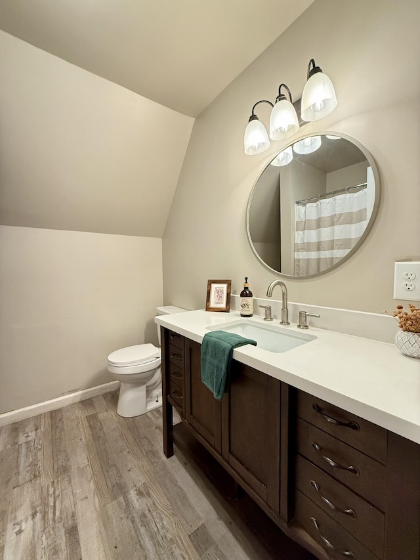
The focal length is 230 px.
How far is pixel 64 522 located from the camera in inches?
42.1

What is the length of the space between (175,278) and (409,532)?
208 centimetres

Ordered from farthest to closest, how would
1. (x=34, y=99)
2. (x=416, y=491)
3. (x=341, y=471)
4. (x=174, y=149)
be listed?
(x=174, y=149) → (x=34, y=99) → (x=341, y=471) → (x=416, y=491)

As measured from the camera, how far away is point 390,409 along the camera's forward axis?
481mm

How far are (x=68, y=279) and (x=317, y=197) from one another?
2046 millimetres

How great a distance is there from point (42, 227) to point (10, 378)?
123 centimetres

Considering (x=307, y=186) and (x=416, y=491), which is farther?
(x=307, y=186)

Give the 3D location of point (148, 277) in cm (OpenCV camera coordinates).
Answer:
(-67, -3, 249)

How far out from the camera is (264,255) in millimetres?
1390

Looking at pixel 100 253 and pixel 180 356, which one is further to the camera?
pixel 100 253

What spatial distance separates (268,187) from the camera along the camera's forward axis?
1.36m

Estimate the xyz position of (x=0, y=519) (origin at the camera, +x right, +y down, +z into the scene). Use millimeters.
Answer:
(-1001, 1148, 1088)

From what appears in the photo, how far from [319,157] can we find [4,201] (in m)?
2.12

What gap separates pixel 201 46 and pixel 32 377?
2627 millimetres

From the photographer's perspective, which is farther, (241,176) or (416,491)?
(241,176)

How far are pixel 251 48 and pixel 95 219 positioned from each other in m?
1.68

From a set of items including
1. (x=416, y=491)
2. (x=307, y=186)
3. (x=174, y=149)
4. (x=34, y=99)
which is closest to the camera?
(x=416, y=491)

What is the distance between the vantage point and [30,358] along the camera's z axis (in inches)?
73.5

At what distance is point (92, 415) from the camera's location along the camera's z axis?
1.87 metres

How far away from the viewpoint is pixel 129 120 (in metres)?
1.69

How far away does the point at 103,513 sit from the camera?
1.11 metres

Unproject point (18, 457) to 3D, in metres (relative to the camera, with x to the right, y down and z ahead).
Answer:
(-1.22, 1.14, 1.45)

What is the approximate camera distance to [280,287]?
1.28m
